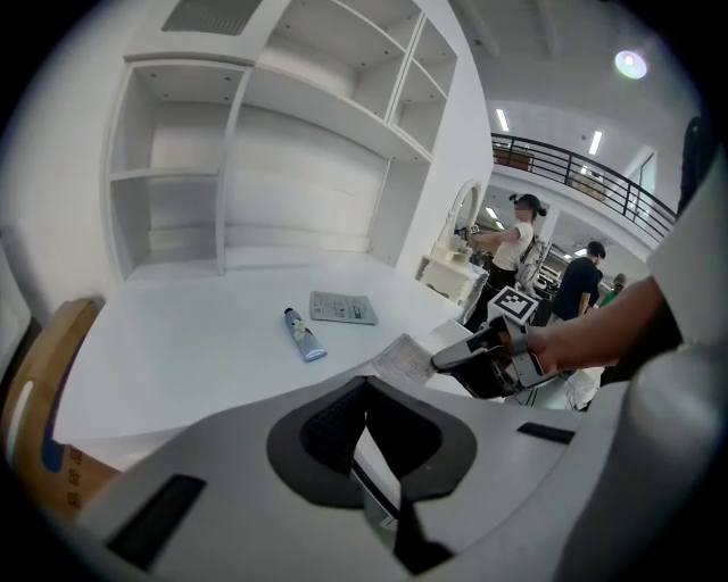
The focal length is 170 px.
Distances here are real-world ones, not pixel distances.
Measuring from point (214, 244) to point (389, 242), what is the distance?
29.71 inches

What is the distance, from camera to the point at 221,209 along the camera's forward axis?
0.987 ft

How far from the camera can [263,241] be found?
59.5cm

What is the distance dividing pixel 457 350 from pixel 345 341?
19.0cm

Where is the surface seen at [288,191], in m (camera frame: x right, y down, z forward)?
(-0.282, -0.386, 0.570)

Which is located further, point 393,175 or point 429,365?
point 393,175

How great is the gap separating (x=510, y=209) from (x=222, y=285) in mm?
5672

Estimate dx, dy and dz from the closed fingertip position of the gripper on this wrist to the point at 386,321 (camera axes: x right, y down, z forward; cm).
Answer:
(4.8, 1.4, 29.2)

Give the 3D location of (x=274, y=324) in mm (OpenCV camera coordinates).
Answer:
(-160, 58, 291)

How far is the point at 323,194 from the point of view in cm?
66.2

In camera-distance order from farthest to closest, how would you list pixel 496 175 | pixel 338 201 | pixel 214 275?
pixel 496 175 → pixel 338 201 → pixel 214 275

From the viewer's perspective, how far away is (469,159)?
1.17 m

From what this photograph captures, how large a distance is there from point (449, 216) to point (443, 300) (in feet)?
3.84

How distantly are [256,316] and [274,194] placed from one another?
19.59 inches

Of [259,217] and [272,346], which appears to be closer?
[272,346]

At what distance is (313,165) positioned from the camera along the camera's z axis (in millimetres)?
571

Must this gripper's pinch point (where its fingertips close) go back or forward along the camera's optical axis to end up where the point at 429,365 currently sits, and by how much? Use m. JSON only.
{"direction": "forward", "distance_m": 0.134}

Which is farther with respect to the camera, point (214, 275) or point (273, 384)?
point (214, 275)

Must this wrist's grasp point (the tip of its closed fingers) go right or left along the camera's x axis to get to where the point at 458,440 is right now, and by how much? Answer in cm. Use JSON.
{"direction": "right", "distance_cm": 2.6}

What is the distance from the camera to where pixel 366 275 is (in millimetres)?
632

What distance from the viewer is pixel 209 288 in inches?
12.41

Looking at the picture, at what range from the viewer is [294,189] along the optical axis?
57.8cm

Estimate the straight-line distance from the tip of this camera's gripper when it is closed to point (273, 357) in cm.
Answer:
19.3

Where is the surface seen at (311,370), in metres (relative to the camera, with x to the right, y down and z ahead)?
(-0.076, 0.114, 0.234)

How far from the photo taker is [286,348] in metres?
0.26

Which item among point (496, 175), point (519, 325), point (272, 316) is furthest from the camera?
point (496, 175)

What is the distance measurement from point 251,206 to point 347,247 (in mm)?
477
